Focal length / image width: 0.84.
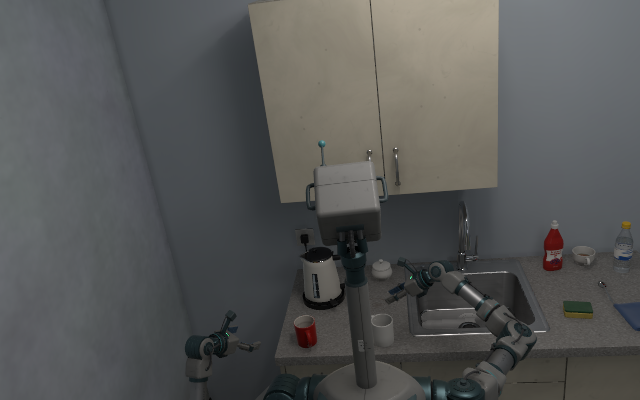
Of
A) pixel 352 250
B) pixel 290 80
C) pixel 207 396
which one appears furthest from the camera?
pixel 207 396

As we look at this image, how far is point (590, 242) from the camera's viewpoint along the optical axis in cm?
234.7

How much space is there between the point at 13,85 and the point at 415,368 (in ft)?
5.35

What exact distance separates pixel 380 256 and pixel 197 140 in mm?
971

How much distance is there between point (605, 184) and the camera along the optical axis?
223.4 centimetres

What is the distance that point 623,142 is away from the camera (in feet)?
7.07

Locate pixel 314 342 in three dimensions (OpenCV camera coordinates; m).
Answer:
(-0.021, 0.533, 2.015)

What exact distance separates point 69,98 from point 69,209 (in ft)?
1.26

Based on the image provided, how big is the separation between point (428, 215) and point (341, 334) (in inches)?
26.43

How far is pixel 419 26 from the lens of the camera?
1739mm

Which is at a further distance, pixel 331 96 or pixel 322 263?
pixel 322 263

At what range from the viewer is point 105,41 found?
2.12 metres

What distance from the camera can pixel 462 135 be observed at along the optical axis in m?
1.87

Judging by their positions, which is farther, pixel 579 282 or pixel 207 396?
pixel 207 396

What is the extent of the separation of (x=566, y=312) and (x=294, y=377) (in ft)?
3.64

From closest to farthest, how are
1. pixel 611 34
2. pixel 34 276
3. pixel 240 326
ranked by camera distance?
pixel 34 276
pixel 611 34
pixel 240 326

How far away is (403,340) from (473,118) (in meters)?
0.84

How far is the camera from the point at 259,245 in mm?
2519

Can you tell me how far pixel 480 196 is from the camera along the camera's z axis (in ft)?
7.58

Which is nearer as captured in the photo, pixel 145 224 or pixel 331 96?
pixel 331 96

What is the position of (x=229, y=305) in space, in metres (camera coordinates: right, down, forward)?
(-0.450, 0.524, 2.678)

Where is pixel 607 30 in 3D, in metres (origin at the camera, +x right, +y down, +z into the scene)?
(1.064, -0.627, 1.993)

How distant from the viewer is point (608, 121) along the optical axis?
2.13 meters
